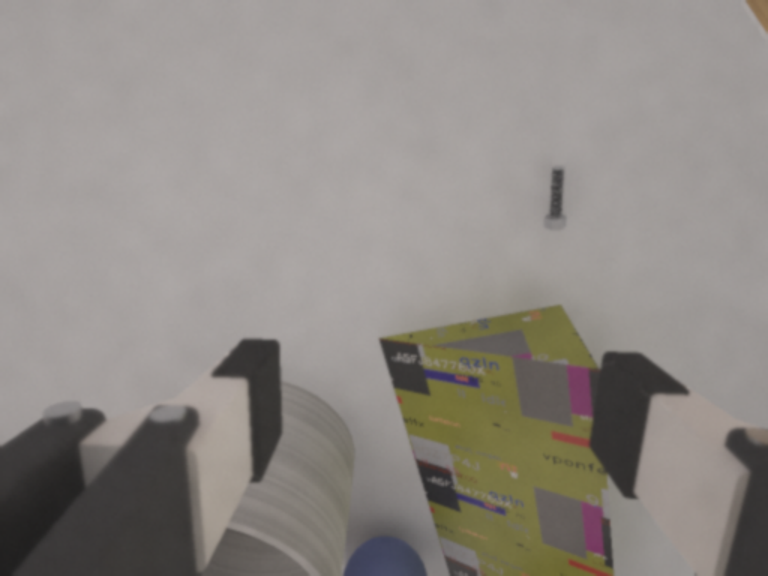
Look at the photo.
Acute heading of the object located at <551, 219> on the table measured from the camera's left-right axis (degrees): 84°
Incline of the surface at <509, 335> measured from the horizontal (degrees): 90°
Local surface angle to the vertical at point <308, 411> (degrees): 2°
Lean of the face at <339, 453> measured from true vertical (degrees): 2°
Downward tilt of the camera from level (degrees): 64°
